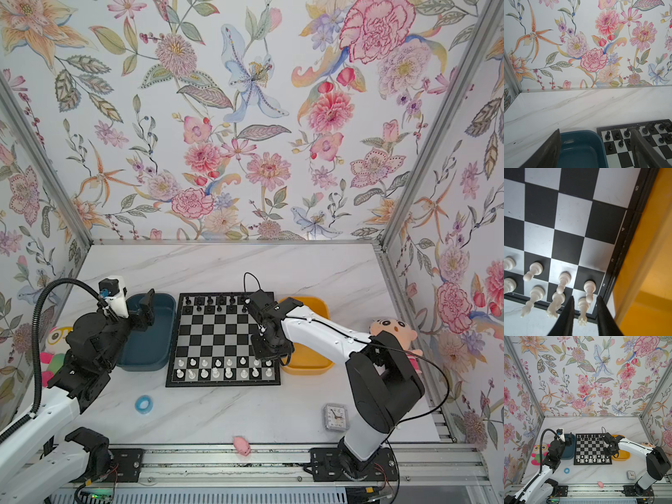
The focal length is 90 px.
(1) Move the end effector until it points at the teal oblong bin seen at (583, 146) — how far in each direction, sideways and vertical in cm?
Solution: left by 3.8 centimeters, then down by 23.2 centimeters
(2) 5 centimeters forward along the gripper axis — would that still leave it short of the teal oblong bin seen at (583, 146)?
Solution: yes
